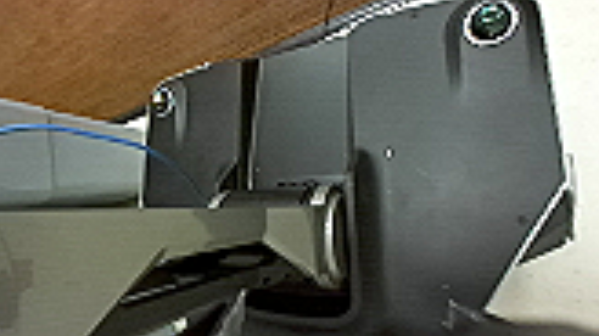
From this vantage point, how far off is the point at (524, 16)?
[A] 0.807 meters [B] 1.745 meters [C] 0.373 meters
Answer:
[C]
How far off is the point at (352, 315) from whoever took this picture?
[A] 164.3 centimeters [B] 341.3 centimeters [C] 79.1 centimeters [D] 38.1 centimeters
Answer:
[D]
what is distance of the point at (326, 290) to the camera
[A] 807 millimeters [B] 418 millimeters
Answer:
[B]
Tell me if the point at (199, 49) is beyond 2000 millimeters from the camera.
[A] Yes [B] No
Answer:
[B]
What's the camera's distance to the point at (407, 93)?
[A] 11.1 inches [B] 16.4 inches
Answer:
[B]
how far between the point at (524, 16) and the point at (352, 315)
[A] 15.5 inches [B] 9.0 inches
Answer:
[A]
